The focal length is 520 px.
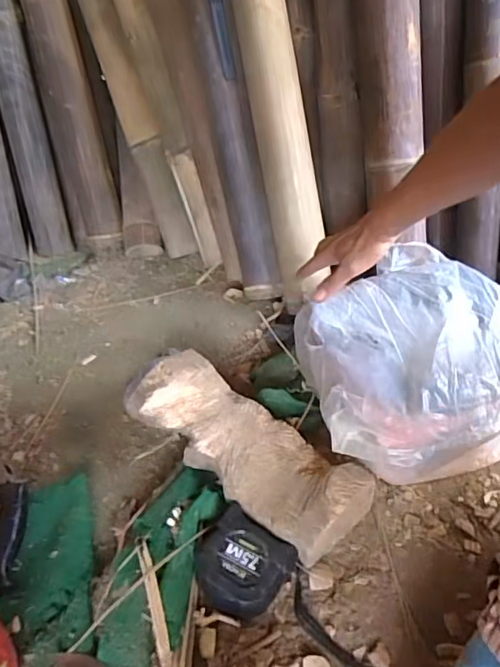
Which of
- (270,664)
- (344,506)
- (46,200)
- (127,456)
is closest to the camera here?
(270,664)

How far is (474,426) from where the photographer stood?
537mm

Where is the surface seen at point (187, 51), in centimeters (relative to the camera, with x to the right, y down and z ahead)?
(-10.0, -45.1, 82.4)

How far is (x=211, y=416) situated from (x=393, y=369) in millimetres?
214

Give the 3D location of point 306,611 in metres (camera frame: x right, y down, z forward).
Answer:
(0.053, 0.259, 0.480)

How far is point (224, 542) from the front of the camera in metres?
0.495

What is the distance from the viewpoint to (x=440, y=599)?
0.475m

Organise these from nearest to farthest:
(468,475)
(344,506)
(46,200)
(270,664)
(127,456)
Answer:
(270,664) → (344,506) → (468,475) → (127,456) → (46,200)

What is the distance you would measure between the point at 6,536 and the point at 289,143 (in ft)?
2.140

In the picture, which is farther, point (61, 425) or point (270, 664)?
point (61, 425)

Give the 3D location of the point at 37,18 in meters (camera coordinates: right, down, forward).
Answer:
(-0.375, -0.557, 0.912)

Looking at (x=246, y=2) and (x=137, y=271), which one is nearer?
(x=246, y=2)

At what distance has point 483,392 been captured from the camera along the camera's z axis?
1.786 ft

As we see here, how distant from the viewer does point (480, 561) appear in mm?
502

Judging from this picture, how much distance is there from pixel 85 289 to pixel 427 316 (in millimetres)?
668

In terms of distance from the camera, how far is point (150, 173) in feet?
3.239

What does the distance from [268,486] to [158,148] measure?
678mm

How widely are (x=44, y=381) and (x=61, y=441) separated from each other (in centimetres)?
13.9

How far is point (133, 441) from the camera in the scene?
26.38 inches

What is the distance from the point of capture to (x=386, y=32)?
0.722 meters

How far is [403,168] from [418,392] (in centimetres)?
37.8

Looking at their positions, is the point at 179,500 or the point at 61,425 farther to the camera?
the point at 61,425

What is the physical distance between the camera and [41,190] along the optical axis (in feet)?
3.482
